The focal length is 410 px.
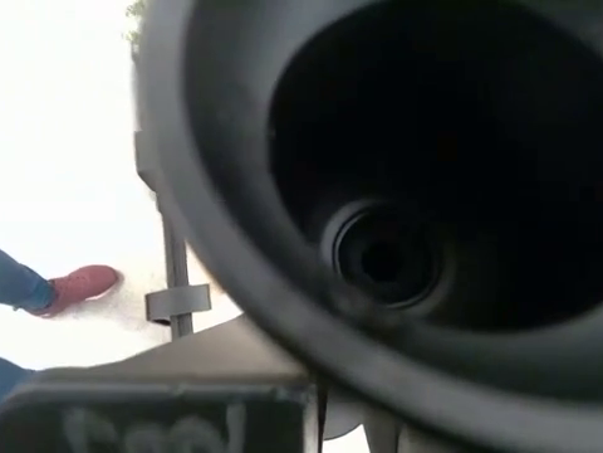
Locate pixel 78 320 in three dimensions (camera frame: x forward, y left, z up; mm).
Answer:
(1316, 731, -307)

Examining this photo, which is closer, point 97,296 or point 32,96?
point 97,296

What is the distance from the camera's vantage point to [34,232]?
1.35 meters

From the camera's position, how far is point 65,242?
1352 millimetres

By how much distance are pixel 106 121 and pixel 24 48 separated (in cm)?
48.1

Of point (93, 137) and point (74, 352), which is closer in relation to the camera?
point (74, 352)

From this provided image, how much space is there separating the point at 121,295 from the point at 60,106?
720 millimetres

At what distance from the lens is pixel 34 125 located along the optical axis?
144.3cm

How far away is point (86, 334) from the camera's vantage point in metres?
1.31

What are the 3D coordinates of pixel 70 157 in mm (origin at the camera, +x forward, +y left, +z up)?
(1412, 809, 240)

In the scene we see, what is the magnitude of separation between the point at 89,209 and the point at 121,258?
8.06 inches

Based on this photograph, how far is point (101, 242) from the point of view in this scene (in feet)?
4.47

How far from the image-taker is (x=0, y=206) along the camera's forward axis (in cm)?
137.4

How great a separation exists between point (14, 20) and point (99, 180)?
2.573 feet

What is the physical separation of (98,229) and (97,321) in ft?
1.00

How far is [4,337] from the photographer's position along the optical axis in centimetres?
127.8

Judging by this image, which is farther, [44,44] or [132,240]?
[44,44]

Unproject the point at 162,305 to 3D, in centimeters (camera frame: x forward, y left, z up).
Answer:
(37.3, 12.8, -7.2)

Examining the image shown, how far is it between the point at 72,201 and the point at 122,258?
0.878 ft

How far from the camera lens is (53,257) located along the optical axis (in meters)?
1.34

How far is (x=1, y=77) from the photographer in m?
1.50
